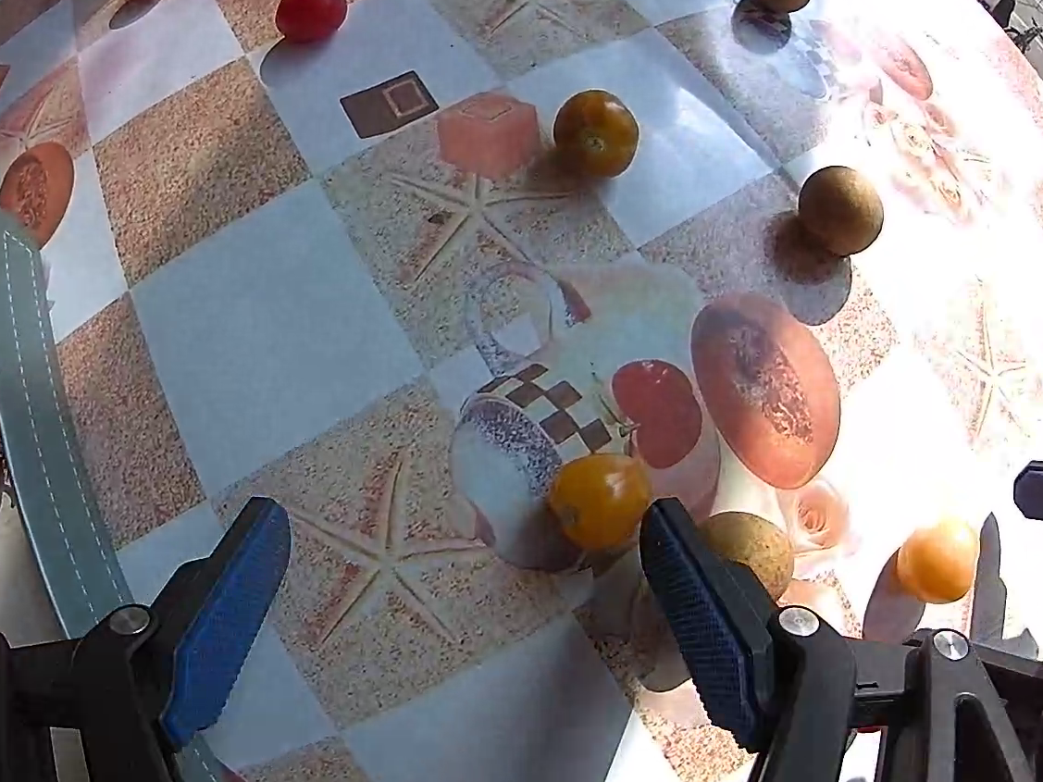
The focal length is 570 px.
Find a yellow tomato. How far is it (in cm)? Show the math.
Position in the image: (599, 496)
Edge pixels: (600, 453), (600, 550)
Size in pixels = 550 − 453 = 97 px
Actual size ≈ 2.0 cm
Depth = focal length × actual size / size in pixels = 570 × 2.0 / 97 = 11.8 cm
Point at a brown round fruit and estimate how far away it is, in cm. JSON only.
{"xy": [840, 207], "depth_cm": 12.5}
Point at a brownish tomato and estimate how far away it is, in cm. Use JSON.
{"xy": [594, 124], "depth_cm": 13.4}
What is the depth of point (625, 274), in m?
0.14
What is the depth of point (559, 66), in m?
0.16
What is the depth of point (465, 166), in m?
0.15
